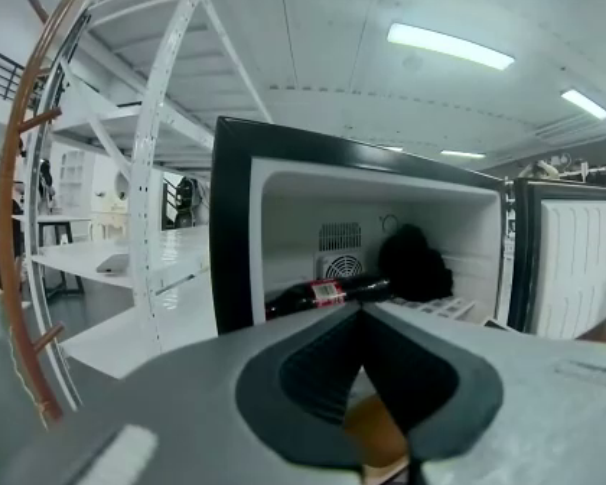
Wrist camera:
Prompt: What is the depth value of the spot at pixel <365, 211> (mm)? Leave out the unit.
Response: 405

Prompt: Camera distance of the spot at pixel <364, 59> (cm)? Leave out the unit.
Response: 181.8

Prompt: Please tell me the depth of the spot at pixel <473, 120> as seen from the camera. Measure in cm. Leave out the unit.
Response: 260.1

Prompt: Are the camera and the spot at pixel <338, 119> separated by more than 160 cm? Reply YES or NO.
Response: YES

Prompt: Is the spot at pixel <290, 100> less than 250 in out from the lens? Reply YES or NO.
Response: YES

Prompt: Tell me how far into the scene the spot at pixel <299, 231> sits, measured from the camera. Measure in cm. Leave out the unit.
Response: 36.0

